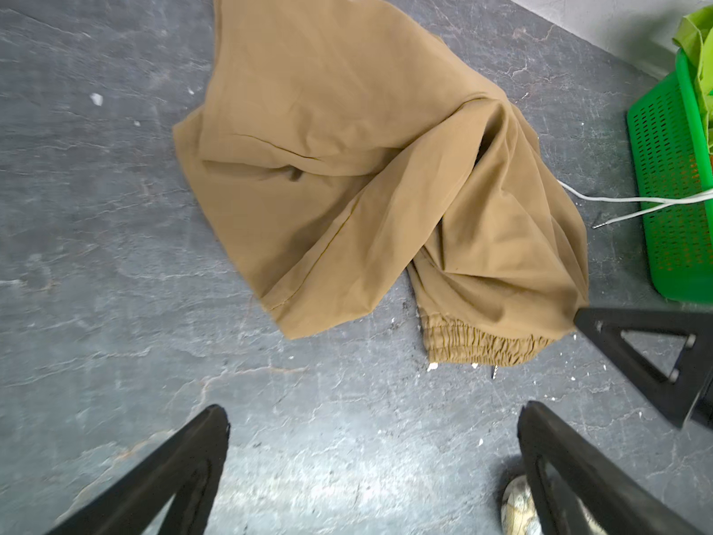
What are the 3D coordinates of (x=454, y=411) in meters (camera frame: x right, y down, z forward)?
(0.101, 0.138, 0.307)

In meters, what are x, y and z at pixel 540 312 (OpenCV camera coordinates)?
(0.160, 0.036, 0.251)

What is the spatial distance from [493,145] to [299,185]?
0.170 meters

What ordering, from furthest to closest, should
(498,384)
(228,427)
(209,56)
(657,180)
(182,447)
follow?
1. (657,180)
2. (498,384)
3. (209,56)
4. (228,427)
5. (182,447)

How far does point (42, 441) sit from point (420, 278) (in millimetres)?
304

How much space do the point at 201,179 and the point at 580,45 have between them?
0.612 m

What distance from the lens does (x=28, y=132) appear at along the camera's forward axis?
24.6 centimetres

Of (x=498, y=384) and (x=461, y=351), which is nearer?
(x=461, y=351)

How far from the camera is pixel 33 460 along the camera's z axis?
0.725 feet

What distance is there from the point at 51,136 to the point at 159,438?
0.236m

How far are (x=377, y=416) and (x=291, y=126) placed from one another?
10.15 inches

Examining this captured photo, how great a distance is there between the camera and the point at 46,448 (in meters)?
0.224

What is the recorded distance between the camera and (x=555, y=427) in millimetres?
79

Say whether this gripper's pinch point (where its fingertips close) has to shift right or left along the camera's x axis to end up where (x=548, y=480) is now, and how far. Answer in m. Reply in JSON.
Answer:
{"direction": "right", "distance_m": 0.047}

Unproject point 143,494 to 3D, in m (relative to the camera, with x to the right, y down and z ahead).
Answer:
(-0.044, 0.044, 0.067)

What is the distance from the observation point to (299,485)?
0.261 meters

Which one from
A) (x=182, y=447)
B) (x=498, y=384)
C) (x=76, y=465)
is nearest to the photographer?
(x=182, y=447)

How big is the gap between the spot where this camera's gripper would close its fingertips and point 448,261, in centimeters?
19.3

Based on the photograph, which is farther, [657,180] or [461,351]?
[657,180]

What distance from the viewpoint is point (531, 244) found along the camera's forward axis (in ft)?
0.797

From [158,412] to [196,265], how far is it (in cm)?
10.8

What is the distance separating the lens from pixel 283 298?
255 millimetres

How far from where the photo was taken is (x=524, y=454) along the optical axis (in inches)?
3.59

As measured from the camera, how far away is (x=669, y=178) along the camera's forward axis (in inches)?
15.36

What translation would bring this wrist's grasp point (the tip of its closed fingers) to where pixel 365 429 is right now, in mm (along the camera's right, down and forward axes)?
(3, 91, 185)

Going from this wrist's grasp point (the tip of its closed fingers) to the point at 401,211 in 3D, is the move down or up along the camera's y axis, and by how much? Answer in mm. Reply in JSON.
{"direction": "up", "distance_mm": 87}
